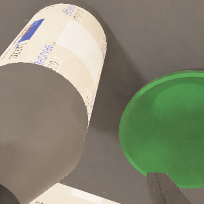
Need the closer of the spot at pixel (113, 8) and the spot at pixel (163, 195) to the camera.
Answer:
The spot at pixel (163, 195)
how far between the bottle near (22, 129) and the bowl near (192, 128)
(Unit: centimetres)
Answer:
Approximately 20.1 cm
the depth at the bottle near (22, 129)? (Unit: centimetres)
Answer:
Approximately 15.6 cm
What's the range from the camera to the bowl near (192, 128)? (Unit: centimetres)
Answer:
Approximately 32.6 cm
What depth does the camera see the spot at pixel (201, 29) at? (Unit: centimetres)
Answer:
Approximately 28.8 cm
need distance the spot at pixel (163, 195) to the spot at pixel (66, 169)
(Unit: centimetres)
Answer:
Approximately 8.0 cm
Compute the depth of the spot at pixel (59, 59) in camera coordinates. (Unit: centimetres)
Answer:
Approximately 19.7 cm
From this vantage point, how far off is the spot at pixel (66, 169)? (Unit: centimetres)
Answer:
Approximately 17.8 cm
